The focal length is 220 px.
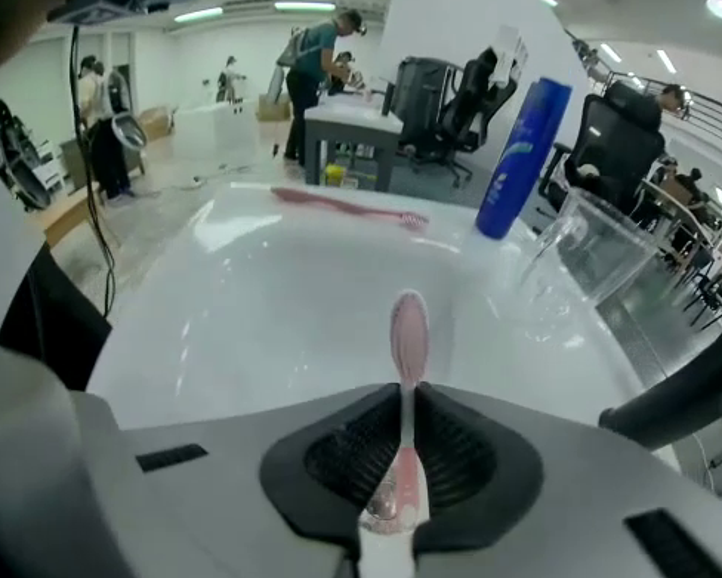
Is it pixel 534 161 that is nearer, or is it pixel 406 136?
pixel 534 161

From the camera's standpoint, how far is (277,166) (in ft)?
6.985

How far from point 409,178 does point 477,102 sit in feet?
2.741

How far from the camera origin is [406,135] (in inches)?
76.16

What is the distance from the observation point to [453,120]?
4.587 feet

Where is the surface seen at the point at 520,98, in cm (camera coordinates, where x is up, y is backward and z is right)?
(304.9, -225.1, 234.8)

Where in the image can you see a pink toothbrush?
(406, 337)

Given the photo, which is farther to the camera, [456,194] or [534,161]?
[456,194]

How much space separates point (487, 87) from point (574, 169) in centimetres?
104.6

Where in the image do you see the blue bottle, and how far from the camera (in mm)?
[521,157], 165 mm

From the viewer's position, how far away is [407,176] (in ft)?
5.830

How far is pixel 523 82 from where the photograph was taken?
2.039m

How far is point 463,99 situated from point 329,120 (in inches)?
49.47

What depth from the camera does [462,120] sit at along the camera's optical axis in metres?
1.381

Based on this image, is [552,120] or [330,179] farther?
[330,179]

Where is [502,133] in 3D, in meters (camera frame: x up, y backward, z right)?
(2.087, -2.195, 1.787)

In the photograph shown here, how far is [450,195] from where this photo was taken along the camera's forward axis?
1601 millimetres

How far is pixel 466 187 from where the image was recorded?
182.7 centimetres

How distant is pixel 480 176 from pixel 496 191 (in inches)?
105.14
